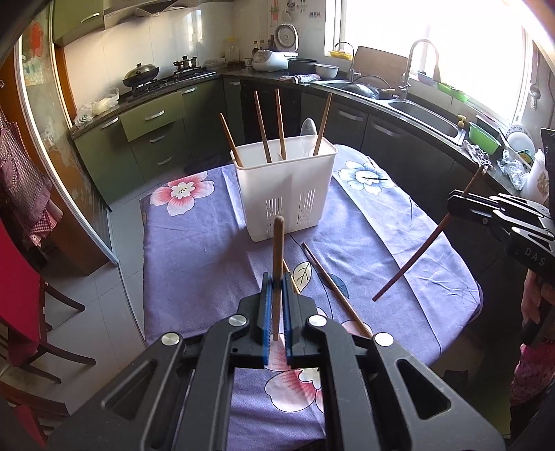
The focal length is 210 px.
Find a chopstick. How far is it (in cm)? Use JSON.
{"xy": [447, 220], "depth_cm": 14.6}
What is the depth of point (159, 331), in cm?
26.4
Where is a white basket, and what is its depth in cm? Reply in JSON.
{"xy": [291, 188], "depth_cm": 30.2}
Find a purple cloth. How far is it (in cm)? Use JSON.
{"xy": [203, 262], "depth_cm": 34.9}
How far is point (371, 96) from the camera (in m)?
0.900
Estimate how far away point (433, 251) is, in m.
0.352
